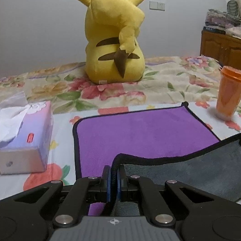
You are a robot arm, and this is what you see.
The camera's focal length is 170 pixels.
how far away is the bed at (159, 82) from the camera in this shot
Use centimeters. 64.1 cm
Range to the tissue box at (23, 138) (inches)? 8.9 in
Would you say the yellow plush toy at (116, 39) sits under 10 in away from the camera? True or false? false
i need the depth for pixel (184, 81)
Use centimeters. 67.6 cm
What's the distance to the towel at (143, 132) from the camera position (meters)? 0.339 m
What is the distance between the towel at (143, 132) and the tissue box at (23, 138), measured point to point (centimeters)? 22.5 cm
